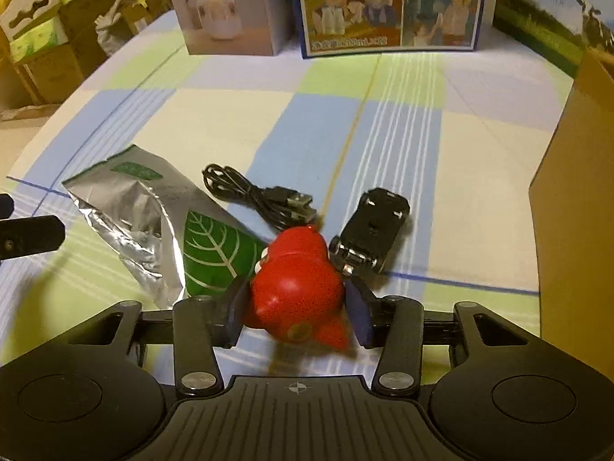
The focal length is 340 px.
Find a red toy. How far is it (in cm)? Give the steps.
Position in the image: (296, 288)
Edge pixels: (254, 276), (343, 290)
Span in pixels = sqrt((343 - 254)^2 + (290 - 276)^2) = 90 px
Physical span ≈ 3.5 cm
Distance from the camera = focal length * physical span / span in pixels = 340 * 3.5 / 90 = 13.2 cm
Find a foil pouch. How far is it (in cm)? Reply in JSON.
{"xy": [176, 239], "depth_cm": 18.5}
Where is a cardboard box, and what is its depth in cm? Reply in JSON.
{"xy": [579, 241], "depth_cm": 13.1}
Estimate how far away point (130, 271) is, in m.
0.215
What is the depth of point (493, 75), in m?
0.320
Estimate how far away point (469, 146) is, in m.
0.256
